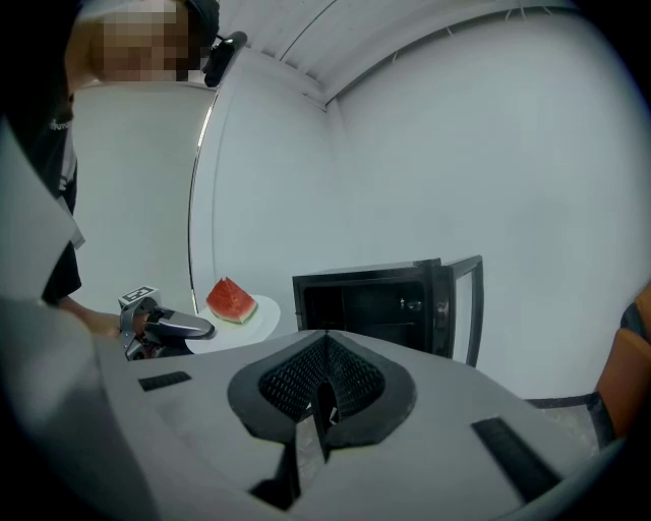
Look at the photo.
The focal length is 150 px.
Q1. How far away from the viewer does pixel (260,254) sit? Tell me briefly.
A1. 77.8 centimetres or so.

Q2. Can you see whether pixel (270,132) or pixel (213,160) is farther from the camera? Tell me briefly.
A2. Pixel (270,132), it's more distant.

Q3. I want to know how far pixel (250,281) is from the camera. Tell me briefly.
A3. About 73.0 centimetres.

Q4. how far pixel (260,254) from pixel (242,185)
Tell me briefly.
A4. Around 40.8 centimetres.

